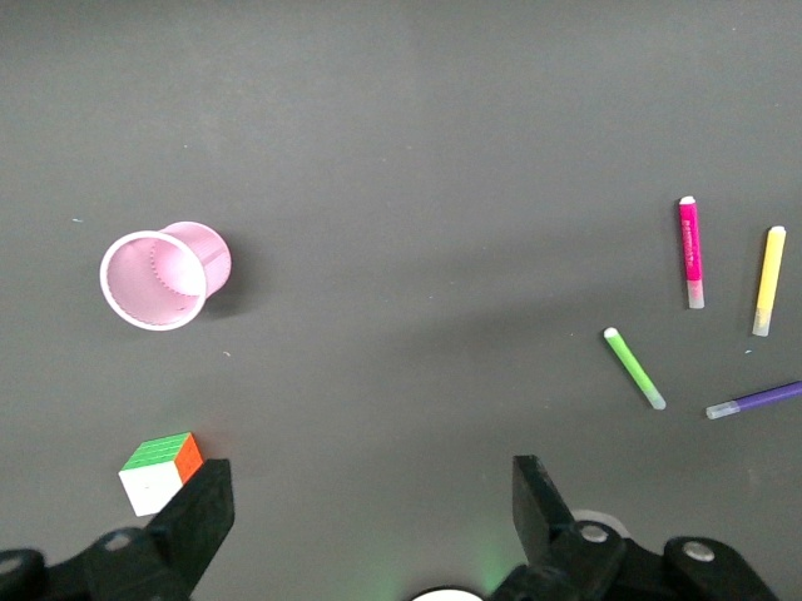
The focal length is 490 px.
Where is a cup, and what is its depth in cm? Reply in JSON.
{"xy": [159, 276], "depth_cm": 50.9}
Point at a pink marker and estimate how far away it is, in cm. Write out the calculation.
Location: (689, 222)
Edges: (686, 197), (698, 309)
Apparent size = √((698 - 686)² + (309 - 197)²) = 113 px
Actual size ≈ 13.6 cm
Depth = focal length · actual size / apparent size = 490 · 13.6 / 113 = 59.0 cm
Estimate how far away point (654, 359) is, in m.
0.598
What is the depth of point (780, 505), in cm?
68.2
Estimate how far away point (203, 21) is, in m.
0.453
